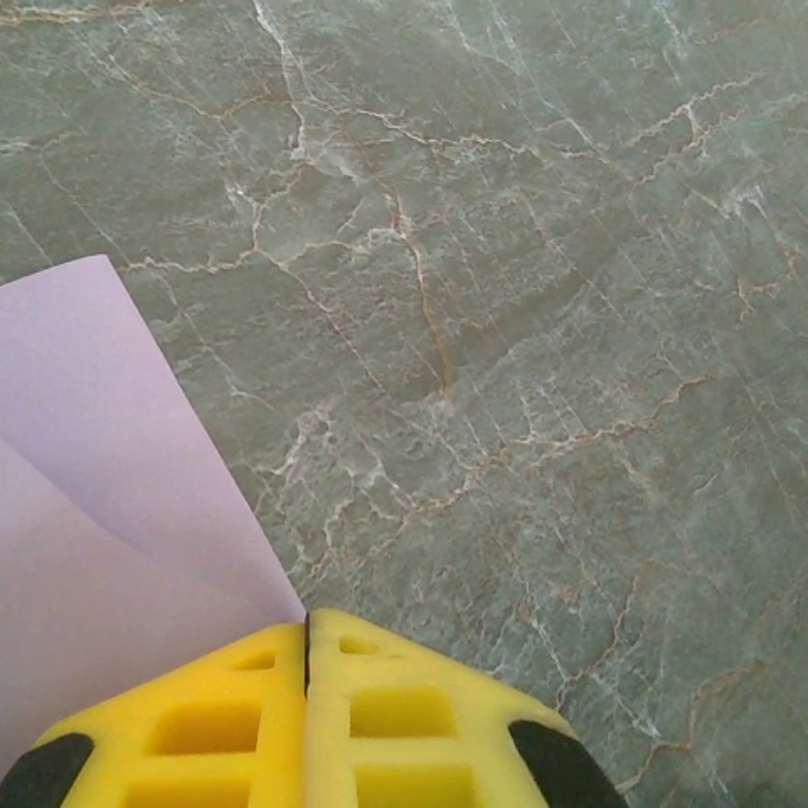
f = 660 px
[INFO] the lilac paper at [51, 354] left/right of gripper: Left.
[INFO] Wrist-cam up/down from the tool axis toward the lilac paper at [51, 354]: Up.
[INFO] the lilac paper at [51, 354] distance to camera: 9.4 cm.
